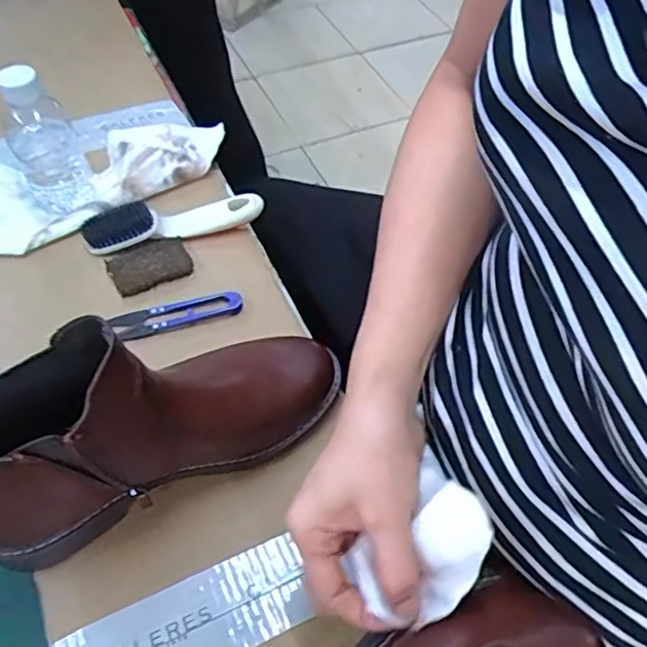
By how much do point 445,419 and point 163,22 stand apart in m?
0.77

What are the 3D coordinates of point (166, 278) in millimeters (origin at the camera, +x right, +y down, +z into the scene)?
(-140, -40, 532)

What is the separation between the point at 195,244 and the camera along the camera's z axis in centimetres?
55.9

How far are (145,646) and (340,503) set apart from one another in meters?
0.17

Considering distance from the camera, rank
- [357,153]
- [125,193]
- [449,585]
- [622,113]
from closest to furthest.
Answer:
[622,113] < [449,585] < [125,193] < [357,153]

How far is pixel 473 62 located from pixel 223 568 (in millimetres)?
357

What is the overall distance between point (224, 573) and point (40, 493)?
131 millimetres

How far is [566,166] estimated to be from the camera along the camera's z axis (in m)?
0.21

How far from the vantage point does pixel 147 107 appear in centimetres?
66.2

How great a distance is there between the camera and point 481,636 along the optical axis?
0.991 ft

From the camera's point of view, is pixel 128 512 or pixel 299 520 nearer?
pixel 299 520

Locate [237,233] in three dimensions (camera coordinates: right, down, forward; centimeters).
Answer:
(-8.2, -8.6, 57.0)

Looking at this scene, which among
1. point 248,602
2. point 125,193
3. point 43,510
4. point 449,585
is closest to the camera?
point 449,585

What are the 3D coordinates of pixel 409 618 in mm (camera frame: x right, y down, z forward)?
(43, 149, 301)

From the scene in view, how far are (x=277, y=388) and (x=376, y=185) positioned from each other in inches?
54.82

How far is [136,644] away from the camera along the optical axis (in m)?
0.37

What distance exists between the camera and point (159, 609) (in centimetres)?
38.1

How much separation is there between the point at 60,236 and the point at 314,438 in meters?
0.31

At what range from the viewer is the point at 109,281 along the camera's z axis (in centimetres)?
52.4

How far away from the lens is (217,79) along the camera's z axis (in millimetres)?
1111

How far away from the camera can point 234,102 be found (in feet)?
3.97

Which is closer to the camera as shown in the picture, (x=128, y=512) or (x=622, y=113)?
(x=622, y=113)

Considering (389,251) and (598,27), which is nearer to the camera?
(598,27)
